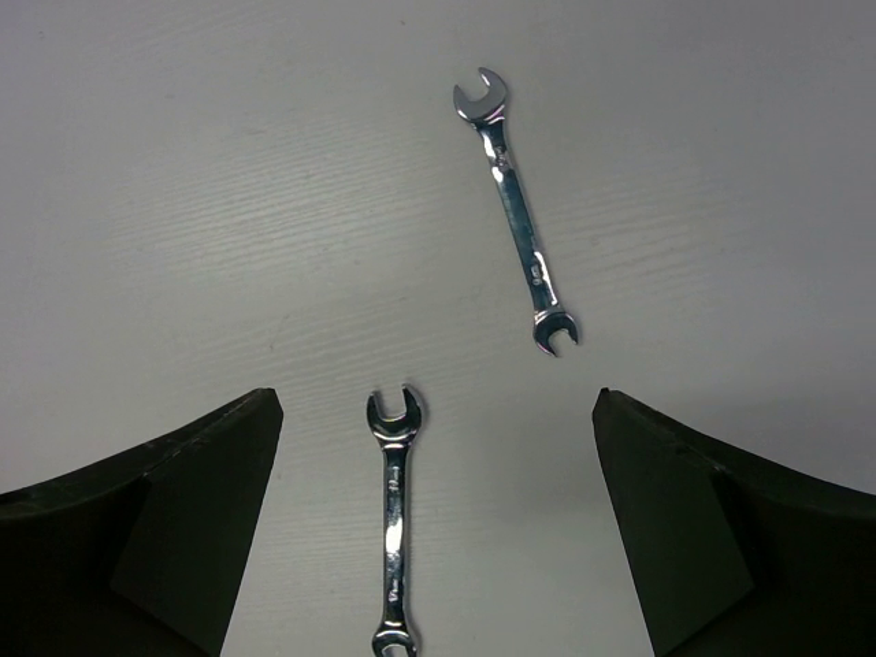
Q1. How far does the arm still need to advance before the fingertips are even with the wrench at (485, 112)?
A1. 15.4 centimetres

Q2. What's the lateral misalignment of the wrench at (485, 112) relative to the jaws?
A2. 2.3 centimetres right

